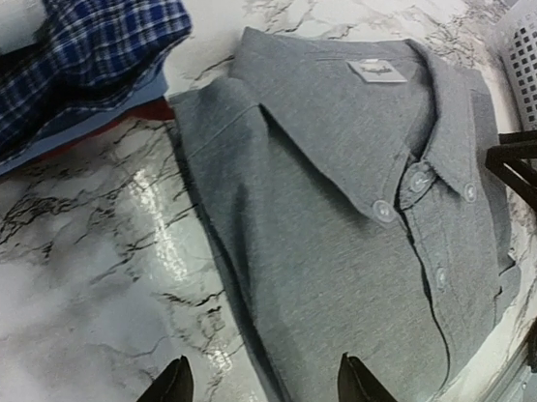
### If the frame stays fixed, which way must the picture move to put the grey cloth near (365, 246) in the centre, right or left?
left

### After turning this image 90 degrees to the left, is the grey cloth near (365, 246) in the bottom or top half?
top

